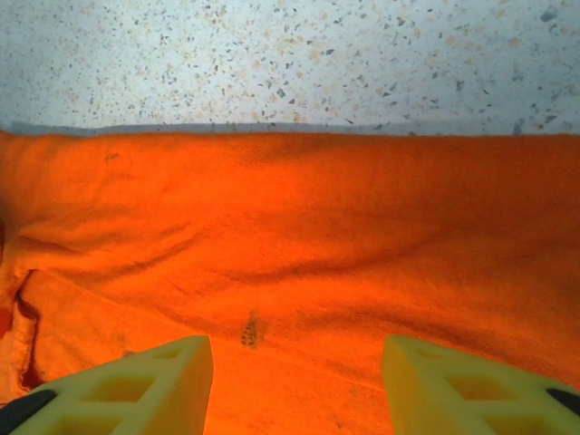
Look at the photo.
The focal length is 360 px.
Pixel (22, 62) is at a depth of 28.8 cm.
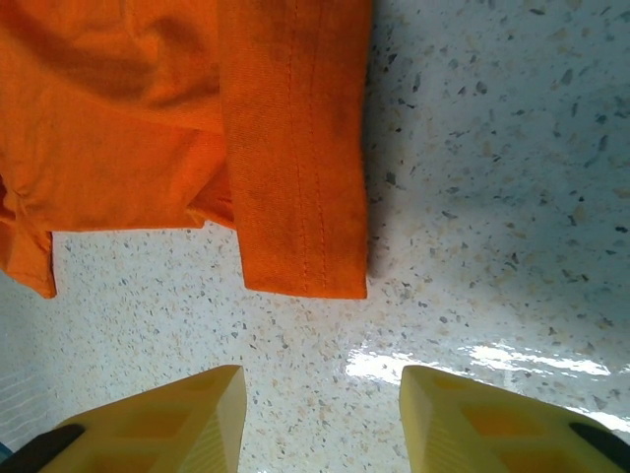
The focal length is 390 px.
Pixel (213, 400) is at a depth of 7.1 cm.
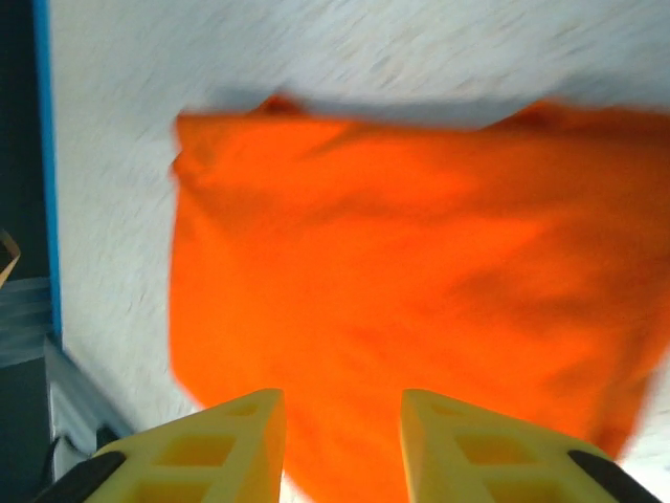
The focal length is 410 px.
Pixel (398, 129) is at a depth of 18.2 cm.
